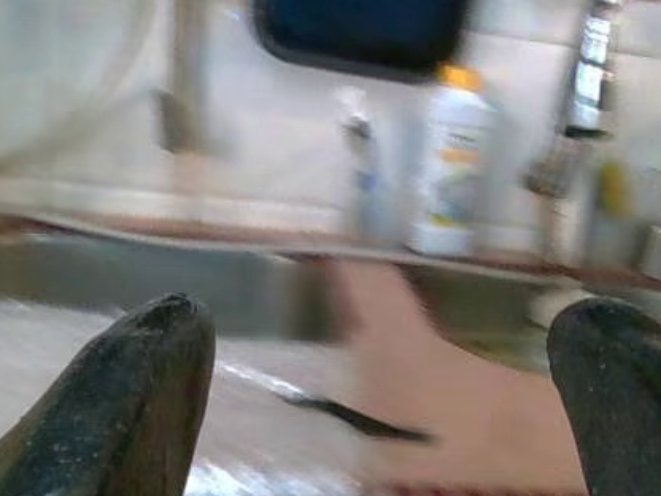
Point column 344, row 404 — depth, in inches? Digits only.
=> 15.2
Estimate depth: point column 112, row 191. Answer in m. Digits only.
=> 0.825
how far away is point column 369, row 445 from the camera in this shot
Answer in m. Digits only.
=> 0.356
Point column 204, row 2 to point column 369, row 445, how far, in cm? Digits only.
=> 60.9
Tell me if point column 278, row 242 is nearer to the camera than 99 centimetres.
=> Yes.
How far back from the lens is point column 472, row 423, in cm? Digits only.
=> 40.4
